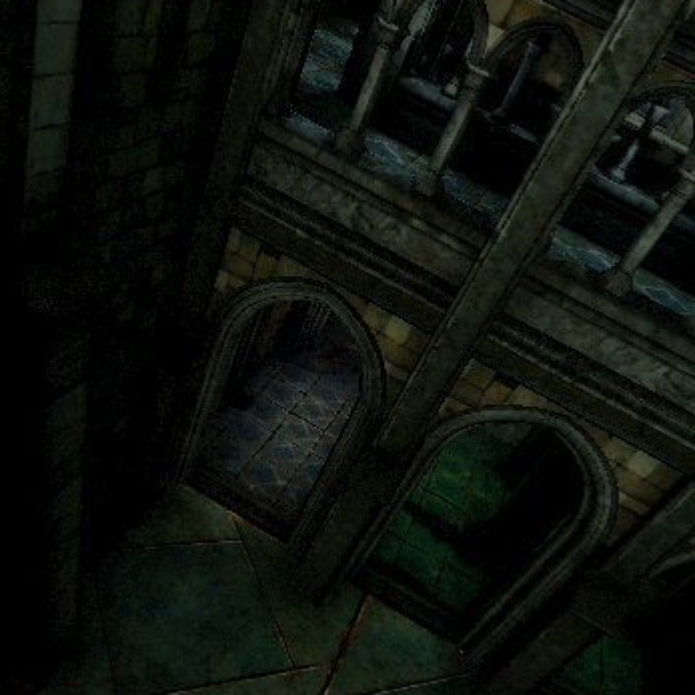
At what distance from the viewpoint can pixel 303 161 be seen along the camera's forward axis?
23.8 feet

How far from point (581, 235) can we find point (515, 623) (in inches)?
271

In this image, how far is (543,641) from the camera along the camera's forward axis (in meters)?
8.27

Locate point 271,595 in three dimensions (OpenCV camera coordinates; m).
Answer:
(-1.17, 3.80, 9.28)

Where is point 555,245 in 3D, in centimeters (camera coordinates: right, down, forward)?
(337, -158, 1097)

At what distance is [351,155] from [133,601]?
641 cm

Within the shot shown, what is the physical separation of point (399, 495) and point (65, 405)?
5.00 m

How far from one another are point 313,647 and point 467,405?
167 inches

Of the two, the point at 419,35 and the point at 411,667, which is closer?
the point at 411,667

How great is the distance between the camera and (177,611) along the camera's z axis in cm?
848

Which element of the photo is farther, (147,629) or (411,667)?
(411,667)

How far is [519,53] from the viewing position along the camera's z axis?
2095cm

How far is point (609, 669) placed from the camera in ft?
35.7

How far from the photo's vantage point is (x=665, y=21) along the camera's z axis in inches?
222

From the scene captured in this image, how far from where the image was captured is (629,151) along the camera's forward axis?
11534 millimetres

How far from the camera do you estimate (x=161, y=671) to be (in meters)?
7.71

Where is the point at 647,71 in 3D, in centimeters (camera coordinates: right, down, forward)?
(247, -223, 578)

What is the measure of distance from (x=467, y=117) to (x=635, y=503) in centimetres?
479

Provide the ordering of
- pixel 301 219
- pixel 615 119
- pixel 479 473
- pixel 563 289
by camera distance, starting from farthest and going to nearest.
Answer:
pixel 479 473
pixel 301 219
pixel 563 289
pixel 615 119

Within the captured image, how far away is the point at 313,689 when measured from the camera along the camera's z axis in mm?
8315

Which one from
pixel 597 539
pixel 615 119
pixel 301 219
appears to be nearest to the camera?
pixel 615 119

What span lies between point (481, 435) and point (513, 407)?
25.9 feet

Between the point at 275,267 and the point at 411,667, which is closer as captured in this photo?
the point at 275,267
